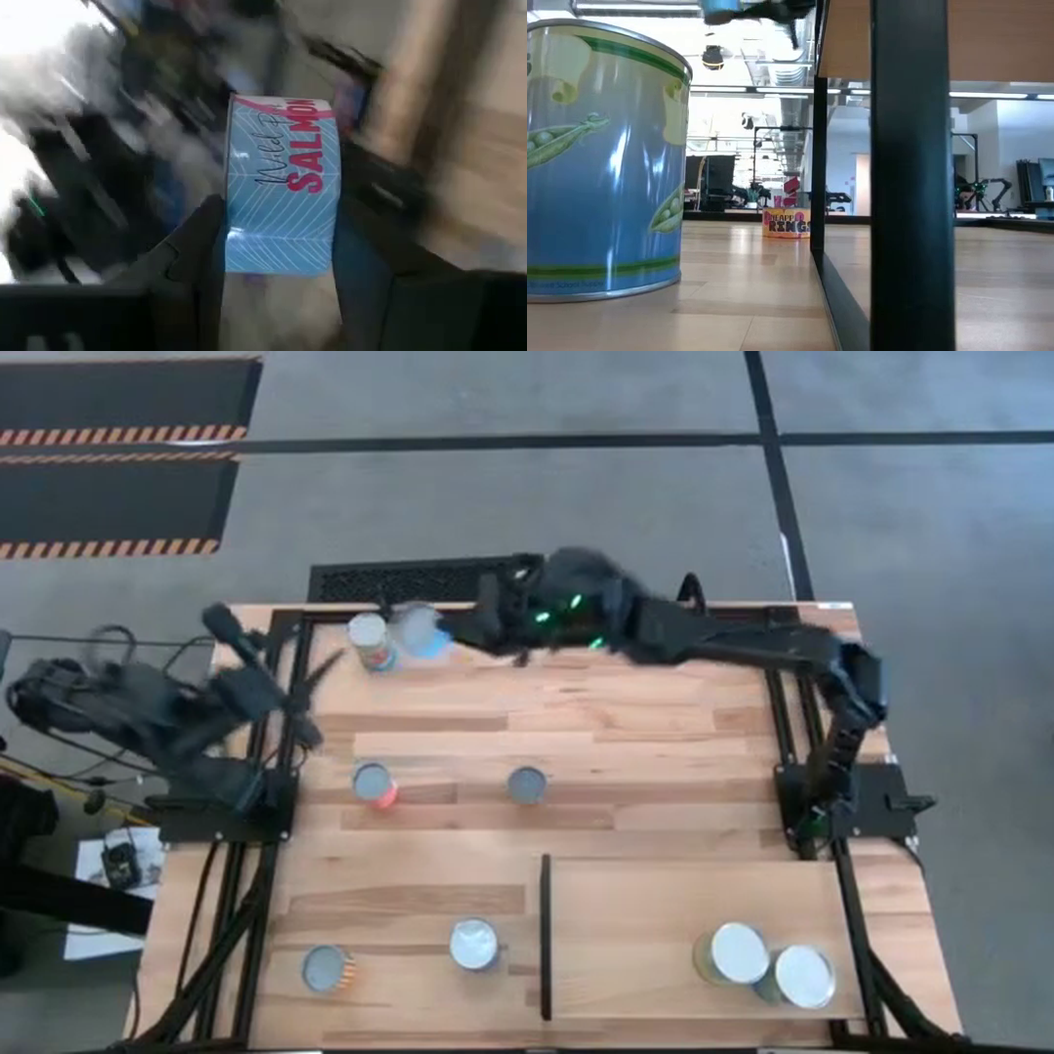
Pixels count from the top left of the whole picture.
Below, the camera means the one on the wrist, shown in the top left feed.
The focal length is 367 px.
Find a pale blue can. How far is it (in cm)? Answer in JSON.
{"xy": [283, 185], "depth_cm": 10.4}
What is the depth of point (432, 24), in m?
0.541
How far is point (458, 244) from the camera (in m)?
0.454
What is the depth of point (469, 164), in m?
0.459
